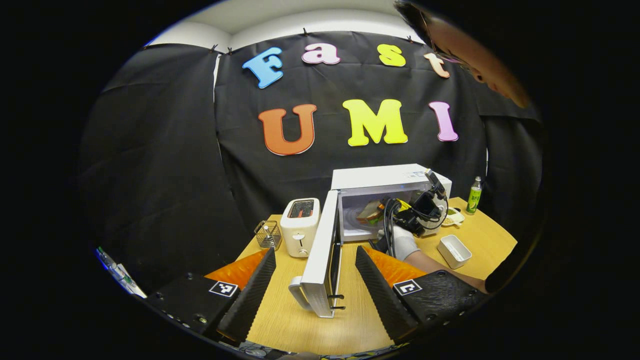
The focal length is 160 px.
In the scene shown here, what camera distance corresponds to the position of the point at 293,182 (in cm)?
81.1

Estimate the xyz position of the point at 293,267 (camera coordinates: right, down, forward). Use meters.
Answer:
(-0.079, 0.293, 0.420)

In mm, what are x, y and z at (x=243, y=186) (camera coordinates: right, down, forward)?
(-412, 23, 800)

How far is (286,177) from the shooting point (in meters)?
0.80

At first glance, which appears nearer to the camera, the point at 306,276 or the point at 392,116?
the point at 306,276

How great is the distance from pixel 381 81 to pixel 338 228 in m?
0.87

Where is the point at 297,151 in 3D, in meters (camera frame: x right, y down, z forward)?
(-0.109, -0.174, 0.778)

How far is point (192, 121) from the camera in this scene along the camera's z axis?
0.52 m

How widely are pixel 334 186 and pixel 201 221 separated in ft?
2.14

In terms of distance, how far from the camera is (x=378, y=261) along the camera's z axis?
0.11 metres

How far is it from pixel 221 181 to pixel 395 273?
32.96 inches

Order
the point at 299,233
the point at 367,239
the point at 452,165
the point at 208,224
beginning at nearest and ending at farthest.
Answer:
the point at 299,233
the point at 367,239
the point at 208,224
the point at 452,165

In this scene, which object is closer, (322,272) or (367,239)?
(322,272)

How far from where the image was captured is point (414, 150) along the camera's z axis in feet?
2.48

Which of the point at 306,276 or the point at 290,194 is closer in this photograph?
the point at 306,276

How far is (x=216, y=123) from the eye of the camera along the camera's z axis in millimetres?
676

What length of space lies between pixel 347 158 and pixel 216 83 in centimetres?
92.3

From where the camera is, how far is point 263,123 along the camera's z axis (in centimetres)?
73.2

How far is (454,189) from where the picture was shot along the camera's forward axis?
29.37 inches

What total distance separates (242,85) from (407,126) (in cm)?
95.3

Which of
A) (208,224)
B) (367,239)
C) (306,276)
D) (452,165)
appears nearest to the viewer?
(306,276)

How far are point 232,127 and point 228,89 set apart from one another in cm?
28.1

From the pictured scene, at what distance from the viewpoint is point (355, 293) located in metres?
0.30
